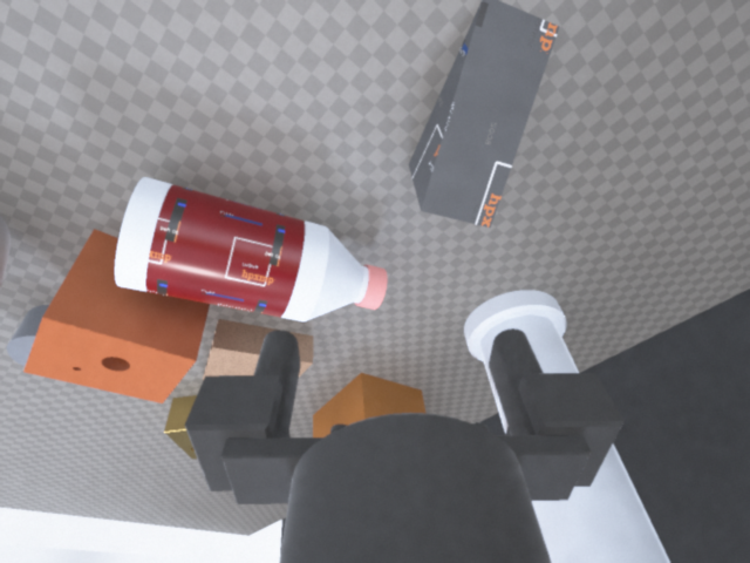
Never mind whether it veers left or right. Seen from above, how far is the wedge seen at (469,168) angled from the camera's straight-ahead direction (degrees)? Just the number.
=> 24
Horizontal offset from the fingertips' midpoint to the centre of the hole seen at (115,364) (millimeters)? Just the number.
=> 193
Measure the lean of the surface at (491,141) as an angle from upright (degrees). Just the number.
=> 63
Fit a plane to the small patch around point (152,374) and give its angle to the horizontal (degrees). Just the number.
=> 0
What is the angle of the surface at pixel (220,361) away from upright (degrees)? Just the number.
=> 74
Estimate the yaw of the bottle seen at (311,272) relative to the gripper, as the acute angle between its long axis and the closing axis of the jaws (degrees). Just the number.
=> 23
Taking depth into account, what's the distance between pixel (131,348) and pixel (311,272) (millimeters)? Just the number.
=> 119
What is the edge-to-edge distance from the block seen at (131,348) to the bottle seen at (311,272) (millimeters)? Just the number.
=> 12
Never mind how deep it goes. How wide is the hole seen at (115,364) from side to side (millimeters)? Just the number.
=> 16
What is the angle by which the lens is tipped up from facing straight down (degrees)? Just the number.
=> 46
